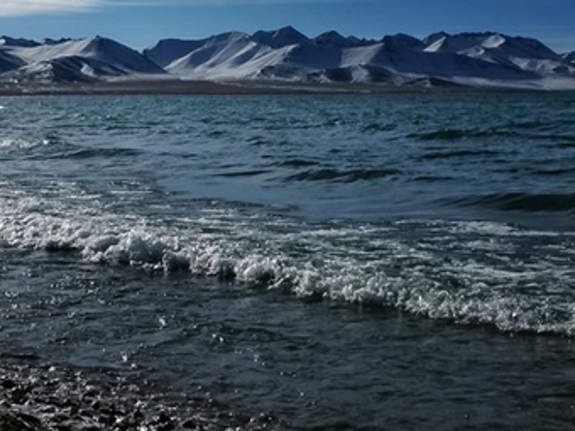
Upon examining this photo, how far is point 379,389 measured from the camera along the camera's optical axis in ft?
25.3

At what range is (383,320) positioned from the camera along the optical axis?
1004 centimetres

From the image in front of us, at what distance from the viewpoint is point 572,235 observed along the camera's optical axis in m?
15.8

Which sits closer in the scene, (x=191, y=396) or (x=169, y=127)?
(x=191, y=396)

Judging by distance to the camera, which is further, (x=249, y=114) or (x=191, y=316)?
(x=249, y=114)

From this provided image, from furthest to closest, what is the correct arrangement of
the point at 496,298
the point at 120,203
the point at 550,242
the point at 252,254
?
the point at 120,203
the point at 550,242
the point at 252,254
the point at 496,298

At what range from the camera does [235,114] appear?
73.7 metres

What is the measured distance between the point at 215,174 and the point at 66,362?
1674cm

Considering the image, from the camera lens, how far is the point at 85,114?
7451cm

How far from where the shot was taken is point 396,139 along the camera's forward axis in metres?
39.7

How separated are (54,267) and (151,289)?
6.22 feet

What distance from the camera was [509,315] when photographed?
9972 mm

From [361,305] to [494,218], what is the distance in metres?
7.38

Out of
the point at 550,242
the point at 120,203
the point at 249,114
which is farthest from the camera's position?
the point at 249,114

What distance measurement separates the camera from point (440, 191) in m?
21.2

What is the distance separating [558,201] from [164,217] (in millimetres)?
7758

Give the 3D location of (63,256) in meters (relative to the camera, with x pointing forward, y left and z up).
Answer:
(13.37, 3.19, -0.59)

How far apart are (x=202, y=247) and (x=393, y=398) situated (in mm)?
5835

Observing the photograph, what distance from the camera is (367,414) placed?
7.13 m

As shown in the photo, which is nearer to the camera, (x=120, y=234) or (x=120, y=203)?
(x=120, y=234)

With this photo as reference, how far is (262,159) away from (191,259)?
55.1 ft

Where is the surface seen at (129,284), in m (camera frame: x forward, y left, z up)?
(11.51, 1.92, -0.85)

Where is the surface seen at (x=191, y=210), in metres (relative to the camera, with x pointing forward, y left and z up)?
(17.50, 1.76, 0.09)
